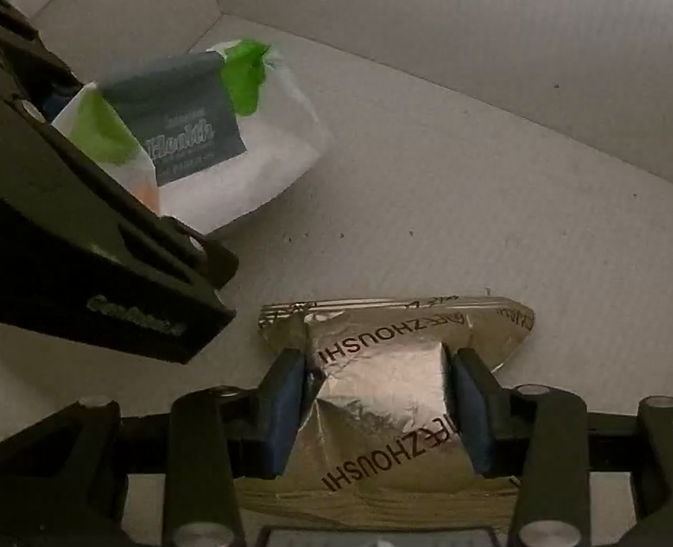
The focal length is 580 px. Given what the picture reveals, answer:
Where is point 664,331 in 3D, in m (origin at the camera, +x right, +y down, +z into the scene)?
(0.118, 0.023, 0.190)

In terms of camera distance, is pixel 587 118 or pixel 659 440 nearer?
pixel 659 440

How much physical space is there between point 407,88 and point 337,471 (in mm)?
169

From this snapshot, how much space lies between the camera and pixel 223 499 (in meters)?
0.066

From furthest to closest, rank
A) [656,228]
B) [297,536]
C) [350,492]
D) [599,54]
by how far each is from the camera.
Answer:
[656,228], [599,54], [350,492], [297,536]

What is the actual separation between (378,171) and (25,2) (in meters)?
0.152

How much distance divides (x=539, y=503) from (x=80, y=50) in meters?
0.226

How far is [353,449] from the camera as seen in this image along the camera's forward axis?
13.8 cm

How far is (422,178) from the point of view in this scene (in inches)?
8.94

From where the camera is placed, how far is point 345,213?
0.736ft

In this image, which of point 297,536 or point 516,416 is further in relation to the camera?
point 516,416

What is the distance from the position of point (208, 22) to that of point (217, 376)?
17.6 centimetres

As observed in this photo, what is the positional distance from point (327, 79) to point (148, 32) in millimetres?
84

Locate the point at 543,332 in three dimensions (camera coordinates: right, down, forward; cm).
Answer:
(7.1, 2.1, 19.6)

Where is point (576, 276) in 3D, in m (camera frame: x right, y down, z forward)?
(0.087, 0.002, 0.203)

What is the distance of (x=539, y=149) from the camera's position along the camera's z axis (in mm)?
226

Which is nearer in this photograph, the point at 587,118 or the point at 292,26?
the point at 587,118

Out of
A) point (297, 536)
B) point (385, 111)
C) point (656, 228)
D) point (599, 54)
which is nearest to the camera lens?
point (297, 536)

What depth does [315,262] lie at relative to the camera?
21.7 cm

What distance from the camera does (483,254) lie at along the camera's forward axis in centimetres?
21.1

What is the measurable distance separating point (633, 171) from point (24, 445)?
226 millimetres

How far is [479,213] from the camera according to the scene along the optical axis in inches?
8.61

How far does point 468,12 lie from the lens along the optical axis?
20.3cm
